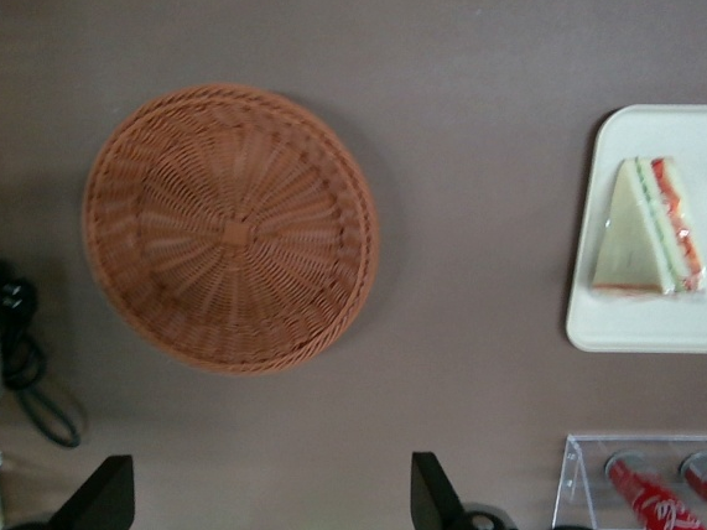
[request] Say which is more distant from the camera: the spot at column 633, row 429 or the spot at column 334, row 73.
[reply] The spot at column 633, row 429.
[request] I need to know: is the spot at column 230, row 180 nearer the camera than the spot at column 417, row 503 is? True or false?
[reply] False.
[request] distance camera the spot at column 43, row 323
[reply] 22.0 inches.
